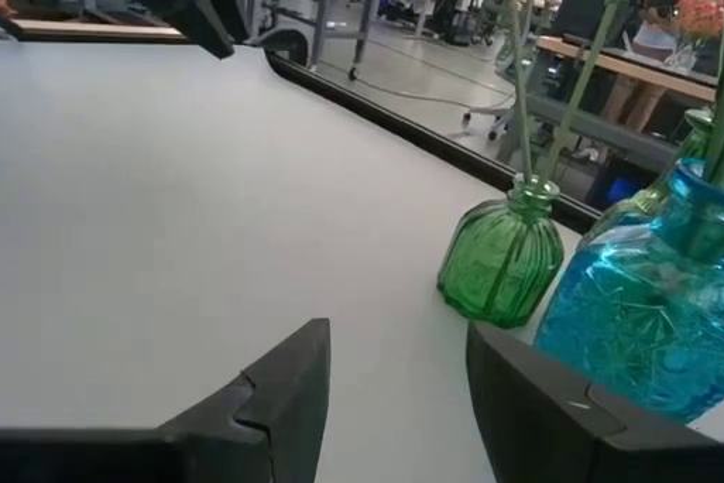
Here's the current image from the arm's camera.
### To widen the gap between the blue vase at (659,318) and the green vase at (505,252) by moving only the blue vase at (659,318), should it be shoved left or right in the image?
right

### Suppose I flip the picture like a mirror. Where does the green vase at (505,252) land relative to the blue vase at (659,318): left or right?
right

